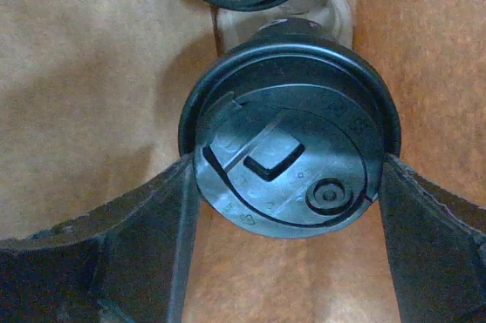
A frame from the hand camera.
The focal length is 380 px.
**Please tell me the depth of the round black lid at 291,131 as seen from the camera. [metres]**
0.131

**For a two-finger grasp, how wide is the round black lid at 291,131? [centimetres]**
7.6

